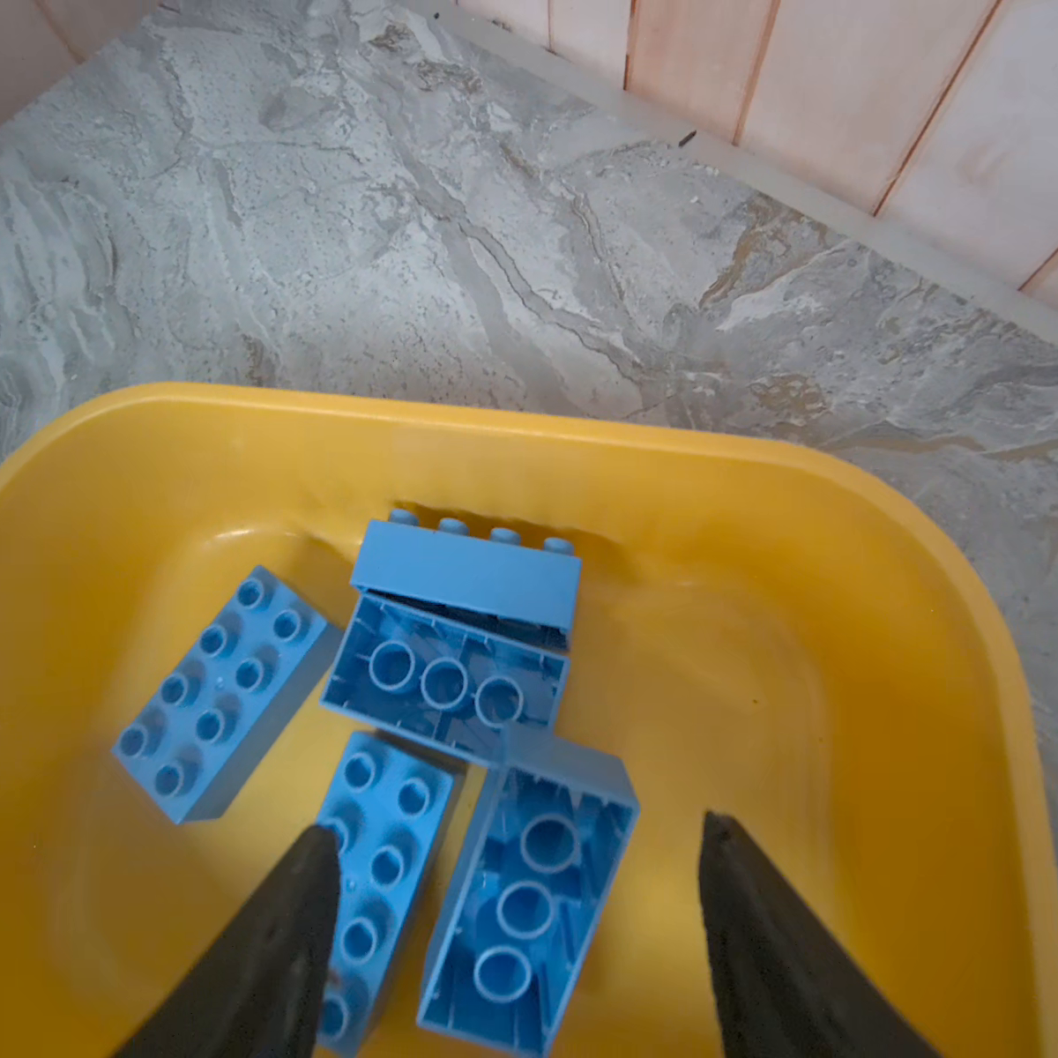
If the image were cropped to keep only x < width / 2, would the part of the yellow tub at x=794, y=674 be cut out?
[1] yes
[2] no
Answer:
[1]
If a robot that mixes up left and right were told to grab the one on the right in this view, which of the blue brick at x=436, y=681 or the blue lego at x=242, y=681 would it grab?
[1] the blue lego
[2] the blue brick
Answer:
[1]
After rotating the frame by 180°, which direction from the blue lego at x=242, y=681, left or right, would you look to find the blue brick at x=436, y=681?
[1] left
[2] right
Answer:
[1]
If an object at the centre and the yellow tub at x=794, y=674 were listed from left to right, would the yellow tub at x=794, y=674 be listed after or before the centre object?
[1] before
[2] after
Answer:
[2]
